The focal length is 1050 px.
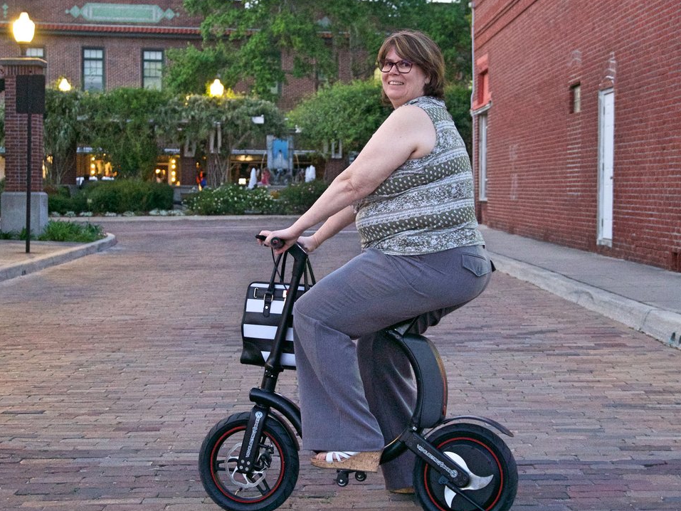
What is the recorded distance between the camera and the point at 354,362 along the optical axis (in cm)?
393

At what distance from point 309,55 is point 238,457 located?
4718 cm

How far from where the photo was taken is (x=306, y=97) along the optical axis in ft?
172

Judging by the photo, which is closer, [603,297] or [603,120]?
[603,297]

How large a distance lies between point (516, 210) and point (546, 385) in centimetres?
1714

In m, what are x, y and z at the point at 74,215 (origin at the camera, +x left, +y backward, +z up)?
(9.65, -38.02, 1.46)

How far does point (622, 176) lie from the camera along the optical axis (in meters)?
15.9

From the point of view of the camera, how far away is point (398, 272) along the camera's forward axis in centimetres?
387

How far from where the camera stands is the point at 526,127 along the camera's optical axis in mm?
22959

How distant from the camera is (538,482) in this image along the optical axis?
480 cm

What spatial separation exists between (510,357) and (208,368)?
2.38m

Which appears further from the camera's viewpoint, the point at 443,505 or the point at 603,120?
the point at 603,120

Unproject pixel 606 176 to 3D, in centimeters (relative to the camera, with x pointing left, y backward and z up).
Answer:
(-430, -1711, 127)

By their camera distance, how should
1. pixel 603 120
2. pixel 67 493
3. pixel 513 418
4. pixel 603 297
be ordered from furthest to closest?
pixel 603 120
pixel 603 297
pixel 513 418
pixel 67 493

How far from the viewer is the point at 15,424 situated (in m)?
5.98

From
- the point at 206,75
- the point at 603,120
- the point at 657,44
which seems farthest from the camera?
the point at 206,75

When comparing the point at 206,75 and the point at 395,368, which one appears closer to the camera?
the point at 395,368

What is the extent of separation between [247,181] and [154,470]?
50.7 meters

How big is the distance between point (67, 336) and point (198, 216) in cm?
2803

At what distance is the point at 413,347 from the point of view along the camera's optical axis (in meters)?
3.97

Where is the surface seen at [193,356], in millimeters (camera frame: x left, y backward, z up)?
(1173, -8400, -811)

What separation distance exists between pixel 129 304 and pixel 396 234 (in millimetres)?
8599

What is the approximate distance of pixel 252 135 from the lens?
44548 millimetres
